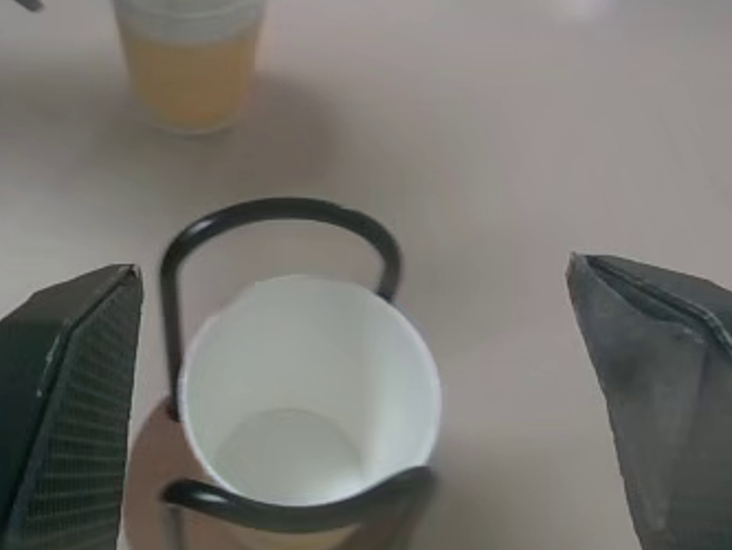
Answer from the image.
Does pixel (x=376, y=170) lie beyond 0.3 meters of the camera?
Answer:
Yes
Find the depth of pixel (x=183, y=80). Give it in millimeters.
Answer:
361 millimeters.
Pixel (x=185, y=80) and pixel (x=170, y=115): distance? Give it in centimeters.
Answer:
They're about 2.7 centimeters apart.
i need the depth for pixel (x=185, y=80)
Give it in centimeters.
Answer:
Roughly 36.1 centimeters from the viewpoint.
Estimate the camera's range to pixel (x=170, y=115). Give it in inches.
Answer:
The depth is 15.1 inches.
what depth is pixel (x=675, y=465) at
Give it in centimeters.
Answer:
About 8.2 centimeters.
